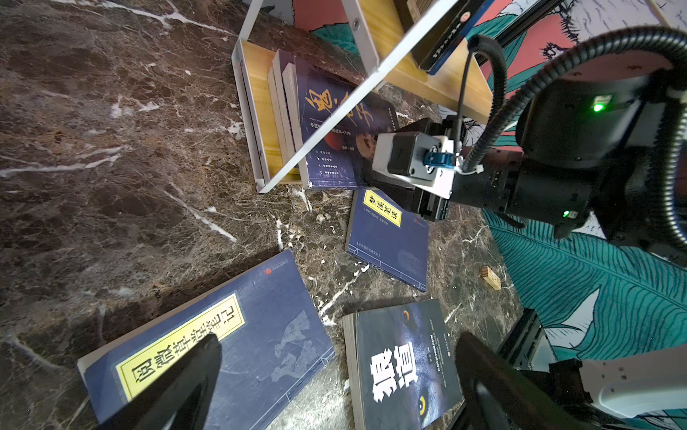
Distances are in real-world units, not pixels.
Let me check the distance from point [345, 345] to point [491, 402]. About 25.6 centimetres.
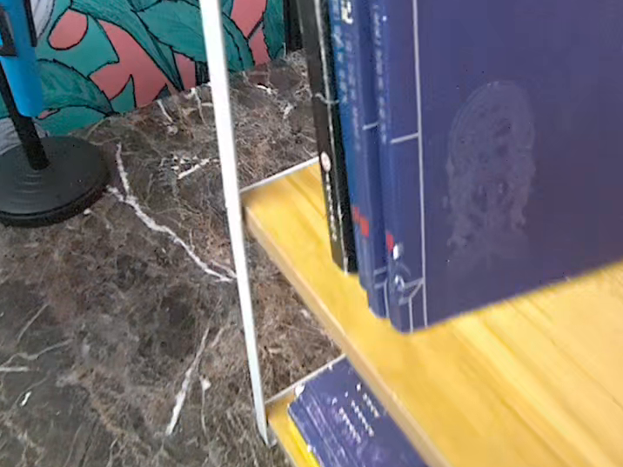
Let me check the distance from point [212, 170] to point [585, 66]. About 46.0 centimetres.
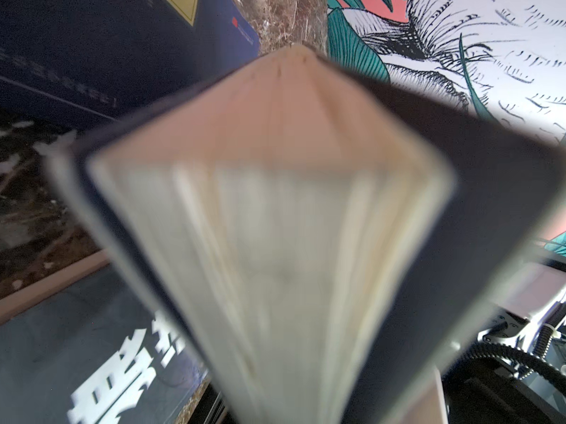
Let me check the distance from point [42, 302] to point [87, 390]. About 5.5 centimetres.
